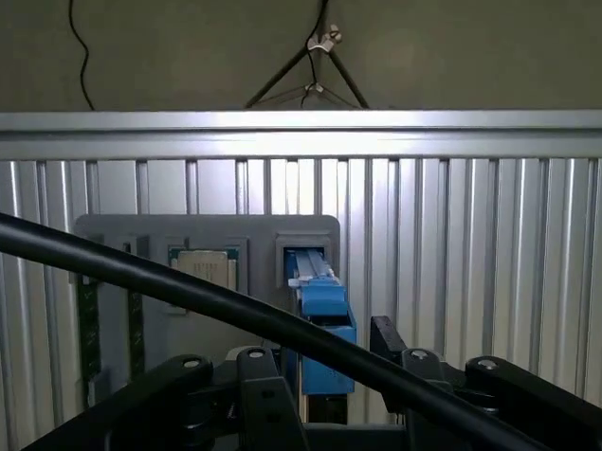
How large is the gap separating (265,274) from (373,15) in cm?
113.1

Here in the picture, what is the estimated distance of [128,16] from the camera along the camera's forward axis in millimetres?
1123

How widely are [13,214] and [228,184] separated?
17.5 centimetres

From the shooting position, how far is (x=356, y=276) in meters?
0.302

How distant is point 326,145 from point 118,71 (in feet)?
3.562

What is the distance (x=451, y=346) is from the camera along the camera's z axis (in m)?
0.307

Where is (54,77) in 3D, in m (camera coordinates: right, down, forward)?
(-0.748, -0.451, 1.125)

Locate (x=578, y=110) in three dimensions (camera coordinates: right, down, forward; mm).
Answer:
(223, -92, 297)

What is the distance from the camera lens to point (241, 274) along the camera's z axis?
0.924ft

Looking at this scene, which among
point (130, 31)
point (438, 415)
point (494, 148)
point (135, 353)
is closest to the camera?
point (438, 415)

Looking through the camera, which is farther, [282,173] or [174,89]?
[174,89]

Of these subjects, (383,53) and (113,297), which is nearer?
(113,297)

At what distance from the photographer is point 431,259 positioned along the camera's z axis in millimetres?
303

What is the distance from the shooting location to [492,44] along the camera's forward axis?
1.163 metres

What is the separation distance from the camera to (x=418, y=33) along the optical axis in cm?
115.6

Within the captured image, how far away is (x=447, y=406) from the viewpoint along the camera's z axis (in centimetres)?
7.6

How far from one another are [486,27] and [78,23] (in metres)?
1.256

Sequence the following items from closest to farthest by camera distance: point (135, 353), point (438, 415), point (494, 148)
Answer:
point (438, 415) → point (135, 353) → point (494, 148)

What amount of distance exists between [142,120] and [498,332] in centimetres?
33.6

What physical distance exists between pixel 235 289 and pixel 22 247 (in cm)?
21.9

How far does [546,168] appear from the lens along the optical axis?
30.2cm

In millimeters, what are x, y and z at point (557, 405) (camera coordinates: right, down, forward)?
(57, 40, 81)
